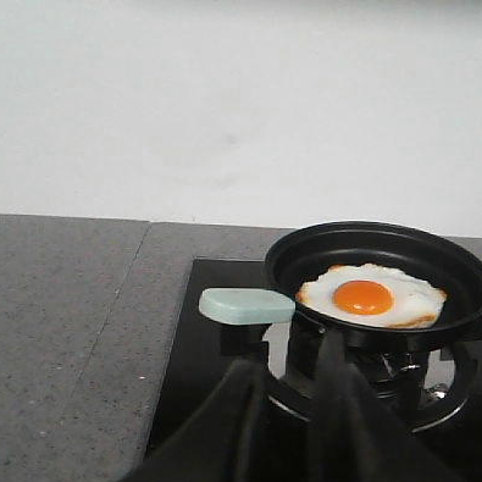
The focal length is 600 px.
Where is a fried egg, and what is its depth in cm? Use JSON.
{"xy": [376, 295], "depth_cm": 42.2}
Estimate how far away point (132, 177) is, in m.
0.671
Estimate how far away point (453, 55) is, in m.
0.627
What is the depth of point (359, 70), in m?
0.629
